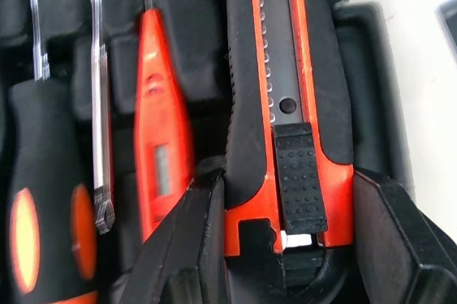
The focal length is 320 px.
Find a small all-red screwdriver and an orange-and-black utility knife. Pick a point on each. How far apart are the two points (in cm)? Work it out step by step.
Small all-red screwdriver: at (165, 162), depth ~ 10.1 cm
Orange-and-black utility knife: at (289, 156), depth ~ 9.7 cm
Difference across the image ~ 3.9 cm
Depth difference = 10.1 - 9.7 = 0.4 cm
Straight-line distance = sqrt(difference across the image**2 + depth difference**2) = sqrt(3.9**2 + 0.4**2) = 3.9 cm
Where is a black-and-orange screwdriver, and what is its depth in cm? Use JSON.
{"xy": [51, 216], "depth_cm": 9.8}
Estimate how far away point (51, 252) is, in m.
0.096
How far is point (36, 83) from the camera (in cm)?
10.8
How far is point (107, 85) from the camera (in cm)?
11.2
